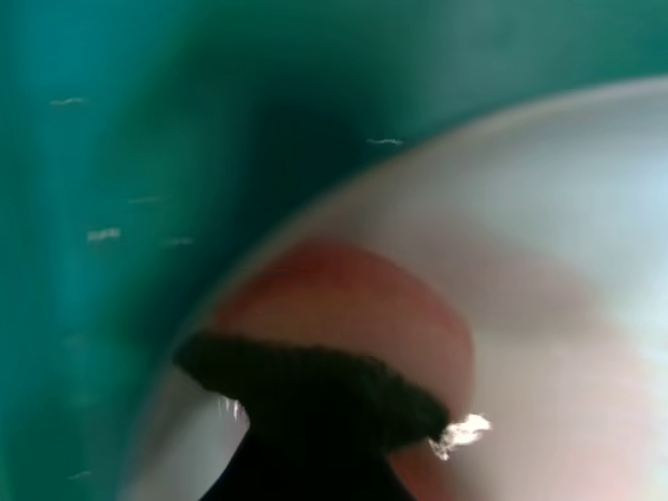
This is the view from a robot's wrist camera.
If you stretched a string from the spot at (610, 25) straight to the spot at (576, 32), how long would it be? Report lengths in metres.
0.006 metres.
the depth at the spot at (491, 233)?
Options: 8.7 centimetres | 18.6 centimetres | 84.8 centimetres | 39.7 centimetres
8.7 centimetres
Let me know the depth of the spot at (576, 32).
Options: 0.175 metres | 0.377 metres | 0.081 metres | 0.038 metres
0.081 metres
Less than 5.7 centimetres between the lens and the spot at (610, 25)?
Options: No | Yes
No
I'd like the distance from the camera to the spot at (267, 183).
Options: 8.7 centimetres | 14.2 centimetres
8.7 centimetres
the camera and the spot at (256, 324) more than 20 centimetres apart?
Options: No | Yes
No
